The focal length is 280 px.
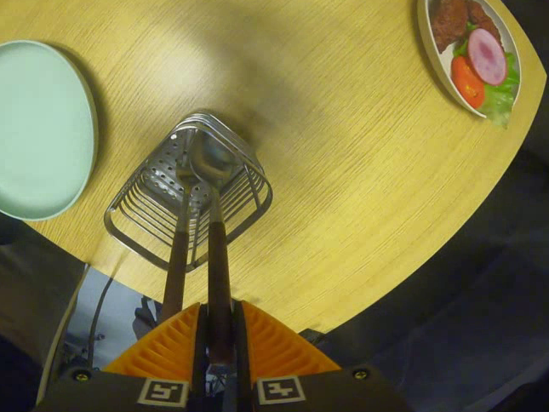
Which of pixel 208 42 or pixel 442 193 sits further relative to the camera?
pixel 442 193

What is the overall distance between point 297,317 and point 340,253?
15.3cm

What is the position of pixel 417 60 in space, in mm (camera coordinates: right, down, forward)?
(159, -168, 225)

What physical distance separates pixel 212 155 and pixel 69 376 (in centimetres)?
22.1

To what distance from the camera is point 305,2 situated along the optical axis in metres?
0.188

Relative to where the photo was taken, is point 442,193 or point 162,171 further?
point 442,193

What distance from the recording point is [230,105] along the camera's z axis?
0.761 feet

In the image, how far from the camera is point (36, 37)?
0.499 ft

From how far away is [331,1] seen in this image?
18.9 cm

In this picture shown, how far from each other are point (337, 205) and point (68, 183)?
287 mm

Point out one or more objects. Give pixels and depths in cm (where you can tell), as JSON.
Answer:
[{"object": "spoon", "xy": [218, 254]}, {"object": "wire cutlery holder", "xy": [148, 225]}, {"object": "pale green plate", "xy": [25, 127], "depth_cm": 19.3}, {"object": "round wooden table", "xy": [335, 135], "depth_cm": 25.9}, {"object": "fork", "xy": [177, 254]}]

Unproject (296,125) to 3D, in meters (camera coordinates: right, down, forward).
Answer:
(0.023, -0.085, 0.249)

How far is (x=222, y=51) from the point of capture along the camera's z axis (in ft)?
0.672

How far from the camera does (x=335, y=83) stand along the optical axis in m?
0.232

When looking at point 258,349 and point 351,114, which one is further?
point 351,114

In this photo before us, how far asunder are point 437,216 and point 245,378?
1.129 ft

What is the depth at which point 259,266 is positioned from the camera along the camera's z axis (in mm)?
335

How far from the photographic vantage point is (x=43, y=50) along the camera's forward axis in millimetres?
151
